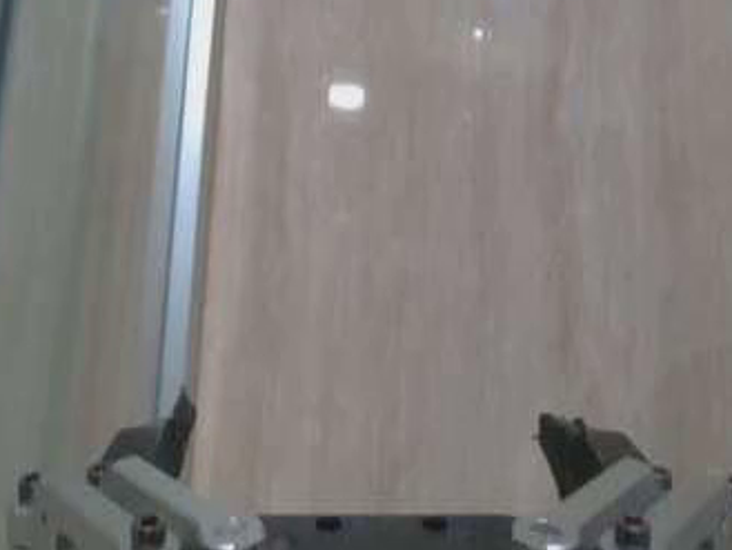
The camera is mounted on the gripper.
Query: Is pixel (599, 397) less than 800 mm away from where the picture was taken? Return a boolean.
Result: true
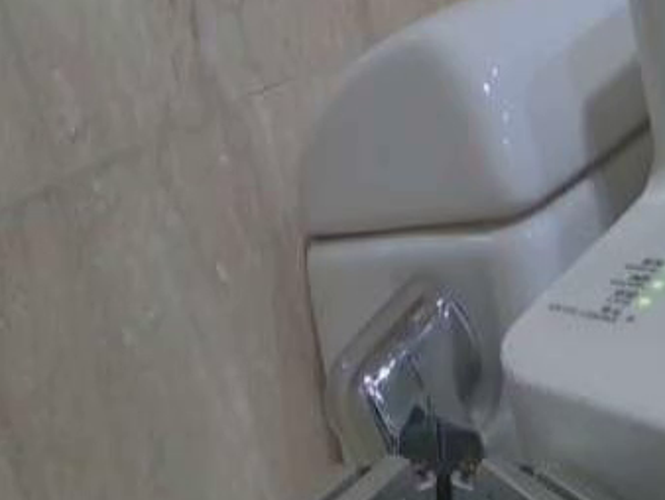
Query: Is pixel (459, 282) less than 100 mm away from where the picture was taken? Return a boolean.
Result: false
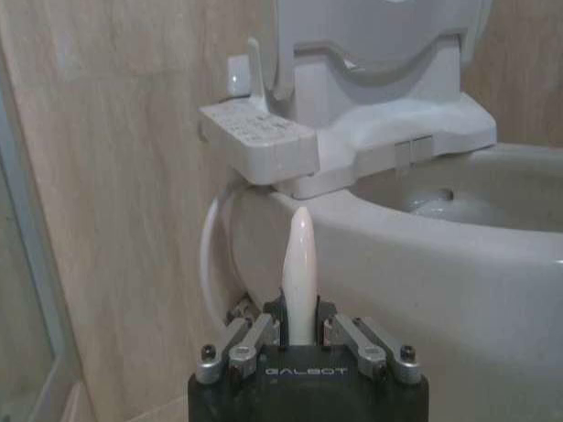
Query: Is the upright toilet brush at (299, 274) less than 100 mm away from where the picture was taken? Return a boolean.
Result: false
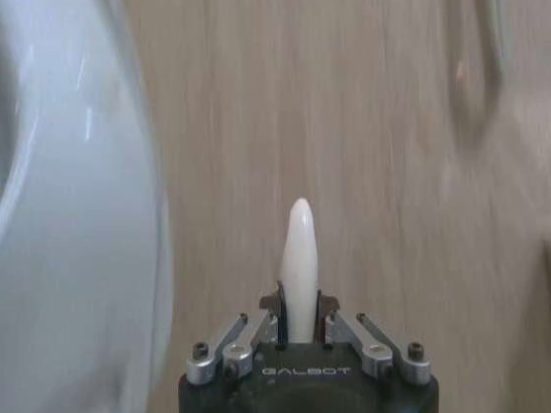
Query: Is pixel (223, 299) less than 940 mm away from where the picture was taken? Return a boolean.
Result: true
